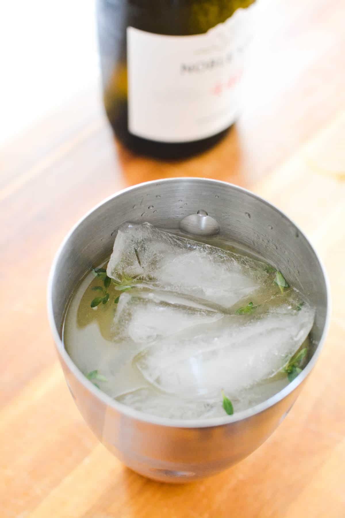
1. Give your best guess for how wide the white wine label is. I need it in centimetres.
9 centimeters
